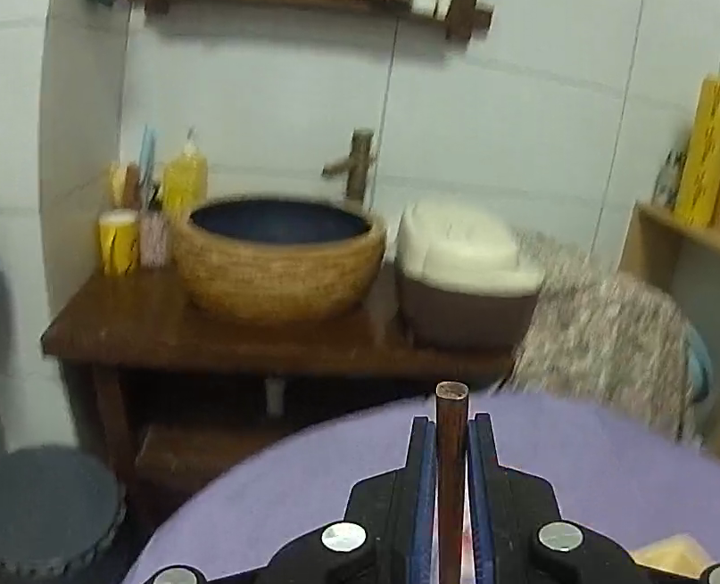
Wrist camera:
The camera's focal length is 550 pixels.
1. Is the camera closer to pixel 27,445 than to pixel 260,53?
Yes
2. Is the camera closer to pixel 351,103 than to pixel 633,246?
Yes
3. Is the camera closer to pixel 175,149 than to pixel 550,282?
No
